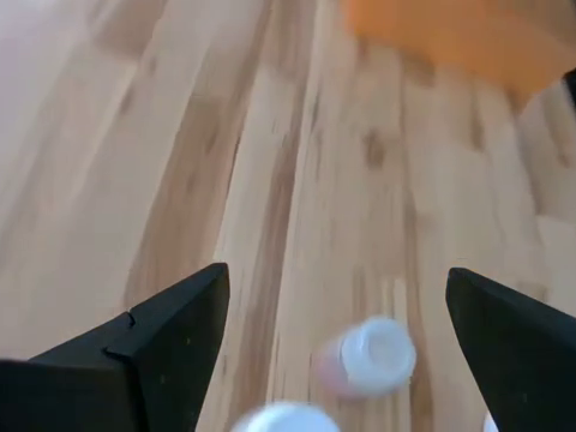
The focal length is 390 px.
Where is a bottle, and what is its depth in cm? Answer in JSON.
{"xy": [366, 361], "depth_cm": 17.9}
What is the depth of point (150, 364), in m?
0.065
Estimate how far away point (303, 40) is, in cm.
36.3
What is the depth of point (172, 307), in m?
0.078
